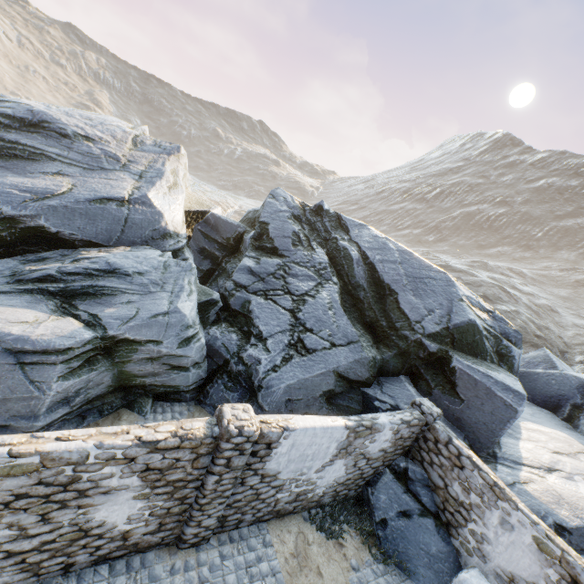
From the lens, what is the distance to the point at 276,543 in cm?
674

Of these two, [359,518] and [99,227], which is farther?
[99,227]

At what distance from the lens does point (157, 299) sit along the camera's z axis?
887 centimetres

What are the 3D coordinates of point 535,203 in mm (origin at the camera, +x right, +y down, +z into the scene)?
(55903, -20242, 67125)

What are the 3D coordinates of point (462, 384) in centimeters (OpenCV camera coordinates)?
(576, 314, 989)

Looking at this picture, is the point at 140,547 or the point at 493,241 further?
the point at 493,241

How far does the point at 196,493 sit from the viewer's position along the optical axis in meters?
5.52

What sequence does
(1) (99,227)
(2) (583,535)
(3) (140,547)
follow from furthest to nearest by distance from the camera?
(1) (99,227) > (2) (583,535) > (3) (140,547)

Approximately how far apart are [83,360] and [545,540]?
36.1ft

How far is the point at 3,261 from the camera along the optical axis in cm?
952

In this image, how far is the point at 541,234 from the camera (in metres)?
61.4

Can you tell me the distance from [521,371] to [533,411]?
2.24 metres

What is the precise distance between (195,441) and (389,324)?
28.5ft

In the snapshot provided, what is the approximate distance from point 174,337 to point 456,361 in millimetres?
9267

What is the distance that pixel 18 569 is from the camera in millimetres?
4574

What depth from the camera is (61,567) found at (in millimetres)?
4938

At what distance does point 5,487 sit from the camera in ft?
12.7

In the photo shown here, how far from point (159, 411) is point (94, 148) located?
485 inches

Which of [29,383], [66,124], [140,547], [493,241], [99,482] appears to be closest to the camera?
[99,482]

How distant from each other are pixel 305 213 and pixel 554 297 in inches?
1785

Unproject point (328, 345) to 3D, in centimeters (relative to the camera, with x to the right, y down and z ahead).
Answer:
(119, 177, 968)

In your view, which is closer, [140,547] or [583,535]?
[140,547]

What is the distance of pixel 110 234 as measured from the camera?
11.0 meters
